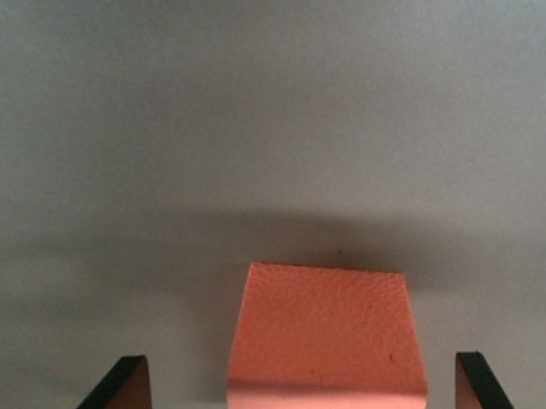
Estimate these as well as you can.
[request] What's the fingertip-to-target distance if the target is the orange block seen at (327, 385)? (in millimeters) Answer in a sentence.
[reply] Measured at the fingertips, my distance to the orange block seen at (327, 385) is 25 mm.
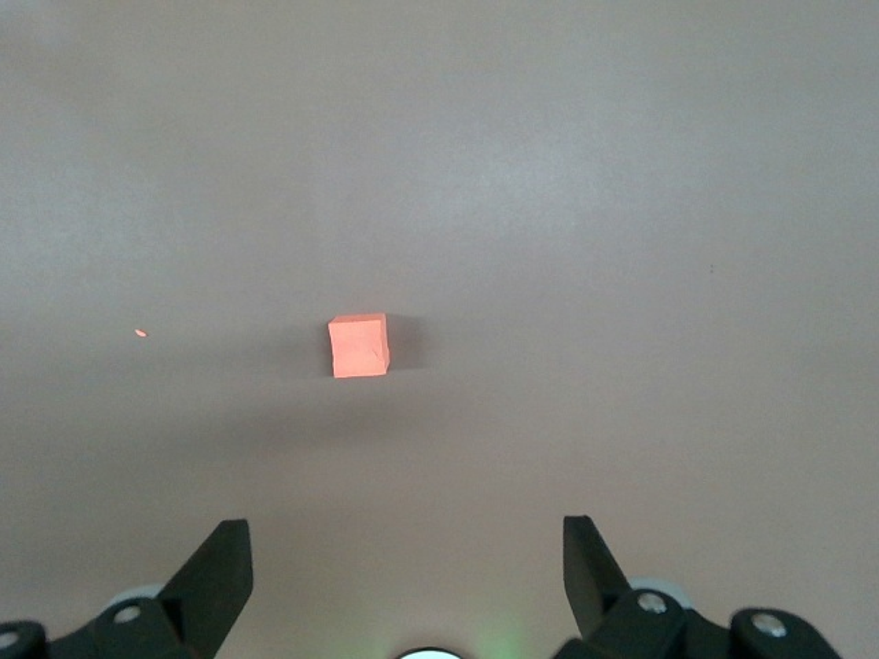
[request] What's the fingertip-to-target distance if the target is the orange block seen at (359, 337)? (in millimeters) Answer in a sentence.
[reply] Measured at the fingertips, my distance to the orange block seen at (359, 337) is 439 mm.
